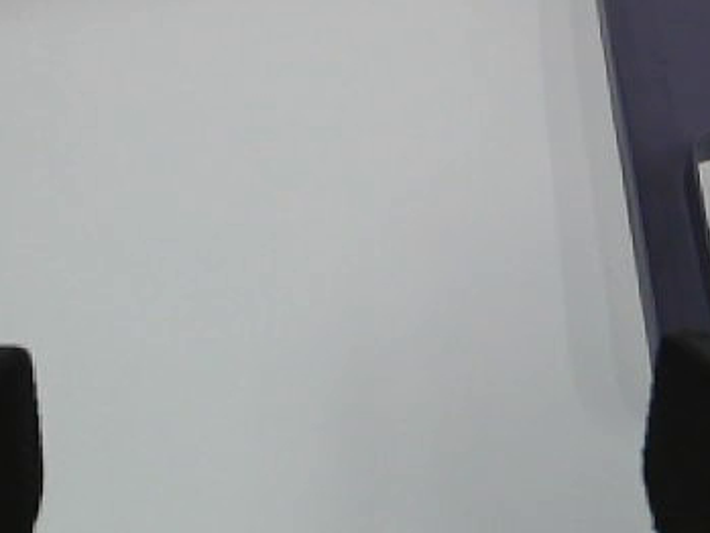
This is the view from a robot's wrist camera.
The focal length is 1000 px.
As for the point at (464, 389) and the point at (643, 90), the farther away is the point at (643, 90).
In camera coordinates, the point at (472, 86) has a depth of 19.9 inches.
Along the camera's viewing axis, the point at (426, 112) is 19.5 inches out.
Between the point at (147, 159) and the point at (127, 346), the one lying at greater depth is the point at (147, 159).
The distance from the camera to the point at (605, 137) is 18.7 inches.
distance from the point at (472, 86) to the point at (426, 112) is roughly 1.2 inches
